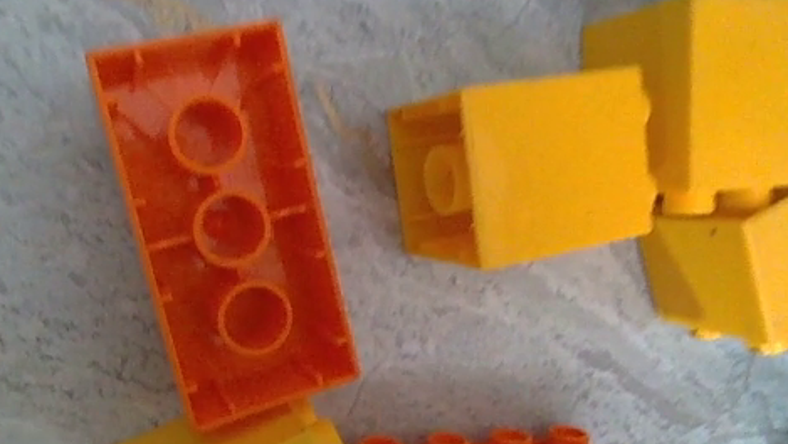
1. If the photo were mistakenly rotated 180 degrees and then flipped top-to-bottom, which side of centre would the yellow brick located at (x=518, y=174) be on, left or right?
left
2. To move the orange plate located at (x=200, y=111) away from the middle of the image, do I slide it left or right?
left
